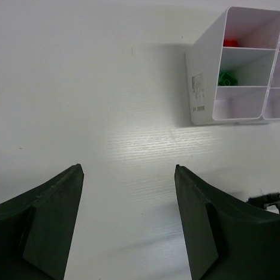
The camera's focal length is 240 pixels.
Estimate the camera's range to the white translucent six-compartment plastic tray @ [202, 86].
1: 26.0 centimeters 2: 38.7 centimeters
2: 38.7 centimeters
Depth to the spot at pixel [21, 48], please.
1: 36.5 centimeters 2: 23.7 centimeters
1: 36.5 centimeters
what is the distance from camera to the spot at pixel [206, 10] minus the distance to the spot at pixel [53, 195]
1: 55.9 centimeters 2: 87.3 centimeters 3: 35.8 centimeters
3: 35.8 centimeters
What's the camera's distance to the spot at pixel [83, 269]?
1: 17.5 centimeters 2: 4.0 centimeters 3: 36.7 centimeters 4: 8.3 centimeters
3: 36.7 centimeters
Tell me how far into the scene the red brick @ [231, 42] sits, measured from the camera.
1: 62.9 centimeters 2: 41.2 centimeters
2: 41.2 centimeters
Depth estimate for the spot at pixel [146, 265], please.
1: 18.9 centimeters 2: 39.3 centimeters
2: 39.3 centimeters
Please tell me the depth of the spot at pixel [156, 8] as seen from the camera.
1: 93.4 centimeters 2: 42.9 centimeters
2: 42.9 centimeters
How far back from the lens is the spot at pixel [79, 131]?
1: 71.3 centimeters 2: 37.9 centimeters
2: 37.9 centimeters
